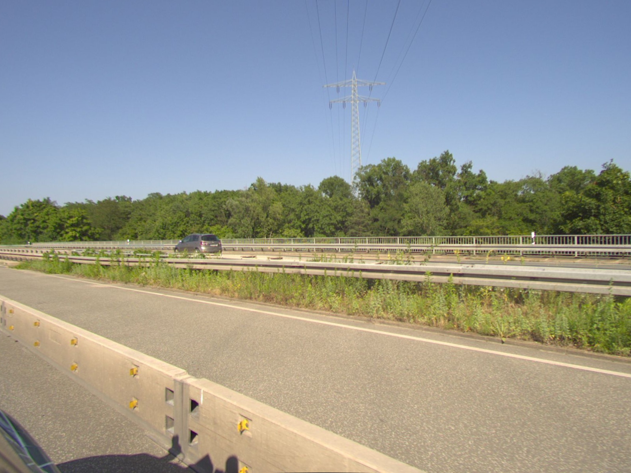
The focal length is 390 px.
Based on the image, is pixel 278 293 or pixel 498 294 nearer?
pixel 498 294

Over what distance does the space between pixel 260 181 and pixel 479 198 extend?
136 feet

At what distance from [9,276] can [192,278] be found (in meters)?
13.5

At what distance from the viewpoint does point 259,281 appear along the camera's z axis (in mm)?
10662

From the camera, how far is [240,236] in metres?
69.0

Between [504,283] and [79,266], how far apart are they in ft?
65.3

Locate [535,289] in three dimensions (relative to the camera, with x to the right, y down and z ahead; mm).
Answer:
(3469, 811, 6123)

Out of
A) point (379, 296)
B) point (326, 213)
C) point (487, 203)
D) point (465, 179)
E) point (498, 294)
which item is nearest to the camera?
point (498, 294)

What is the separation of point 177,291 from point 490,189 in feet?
247

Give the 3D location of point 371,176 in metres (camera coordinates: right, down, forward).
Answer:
(11.02, -11.50, 77.10)

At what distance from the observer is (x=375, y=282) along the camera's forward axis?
820 centimetres

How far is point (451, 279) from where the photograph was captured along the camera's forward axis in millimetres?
7186

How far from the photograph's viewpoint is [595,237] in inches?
741

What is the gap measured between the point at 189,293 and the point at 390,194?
6738 centimetres

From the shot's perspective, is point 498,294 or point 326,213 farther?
point 326,213

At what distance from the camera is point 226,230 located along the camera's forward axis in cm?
7226

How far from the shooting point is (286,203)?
238 feet

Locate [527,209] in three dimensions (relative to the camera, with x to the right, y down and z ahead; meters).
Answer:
(35.73, -4.38, 65.36)

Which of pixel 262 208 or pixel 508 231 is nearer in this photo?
pixel 262 208

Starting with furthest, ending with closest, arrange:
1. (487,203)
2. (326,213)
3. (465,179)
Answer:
(465,179)
(487,203)
(326,213)

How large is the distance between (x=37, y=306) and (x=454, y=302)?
10066 mm

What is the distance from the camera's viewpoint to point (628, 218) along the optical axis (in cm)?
1877

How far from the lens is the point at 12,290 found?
1375 centimetres
